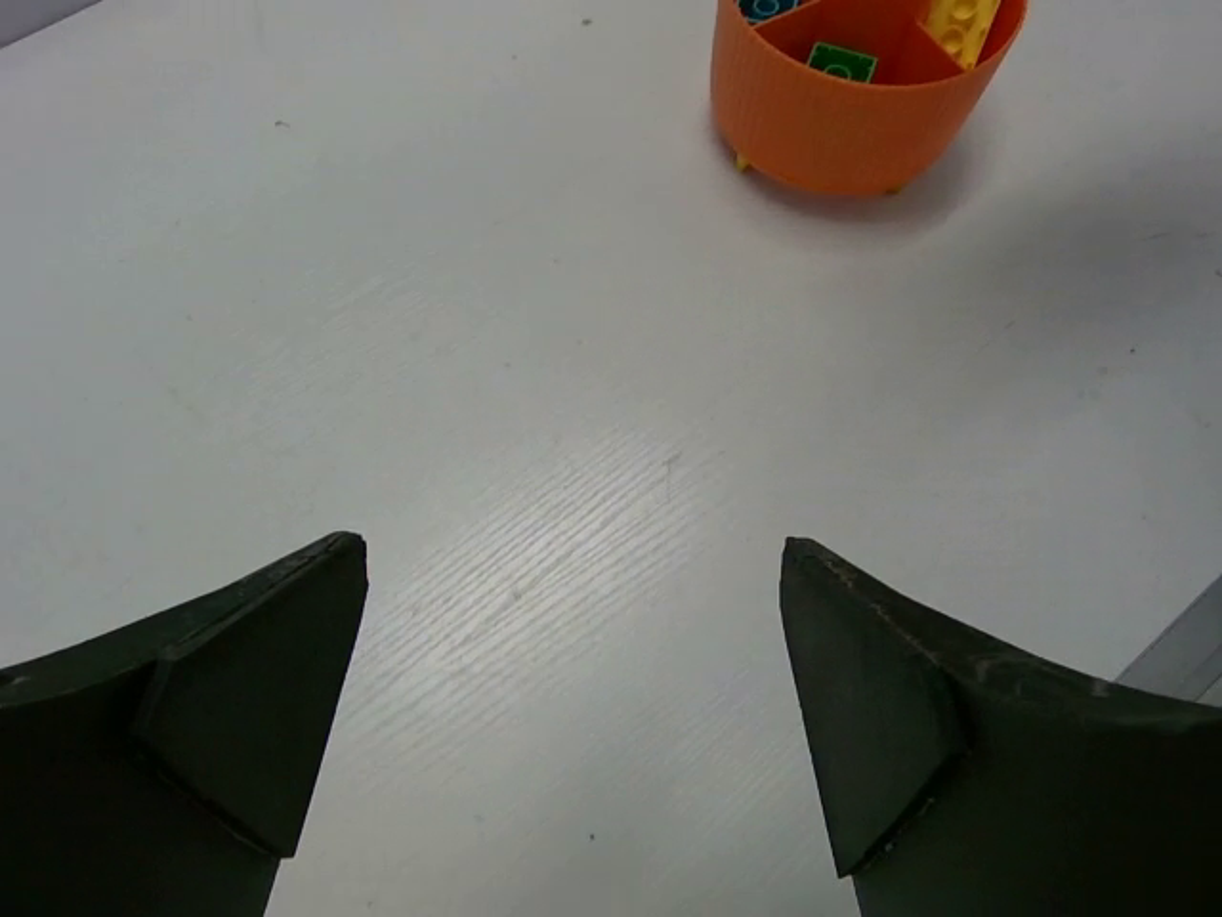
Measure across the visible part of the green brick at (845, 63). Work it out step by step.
Actual span ≈ 3.2 cm
Edges: (810, 54), (872, 71)
Span in the image = √((872 - 810)² + (71 - 54)²) = 64 px
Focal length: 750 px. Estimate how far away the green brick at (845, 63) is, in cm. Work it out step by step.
Depth = focal length · actual span / span in the image = 750 · 3.2 / 64 = 37.5 cm
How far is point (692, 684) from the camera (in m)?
0.342
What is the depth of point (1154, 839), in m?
0.053
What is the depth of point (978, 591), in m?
0.356
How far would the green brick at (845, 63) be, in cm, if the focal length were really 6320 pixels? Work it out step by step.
Depth = focal length · actual span / span in the image = 6320 · 3.2 / 64 = 316.0 cm
